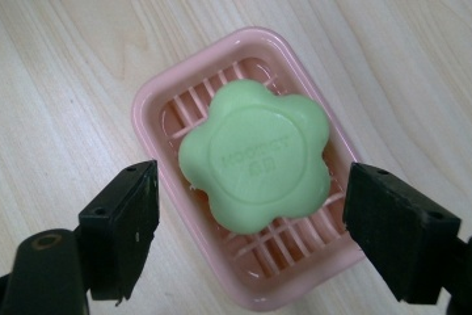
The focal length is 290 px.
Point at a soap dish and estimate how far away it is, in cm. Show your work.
Position in the image: (272, 264)
Endpoints: (194, 55), (323, 281)
Apparent size = sqrt((323 - 194)^2 + (281 - 55)^2) = 260 px
Actual size ≈ 12.0 cm
Distance from the camera = focal length * actual size / apparent size = 290 * 12.0 / 260 = 13.4 cm
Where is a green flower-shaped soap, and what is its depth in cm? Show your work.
Position in the image: (249, 156)
Endpoints: (252, 81), (255, 231)
Apparent size = sqrt((255 - 252)^2 + (231 - 81)^2) = 150 px
Actual size ≈ 6.0 cm
Distance from the camera = focal length * actual size / apparent size = 290 * 6.0 / 150 = 11.6 cm
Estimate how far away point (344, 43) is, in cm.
16.6
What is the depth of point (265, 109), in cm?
11.2
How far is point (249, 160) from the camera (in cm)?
11.1
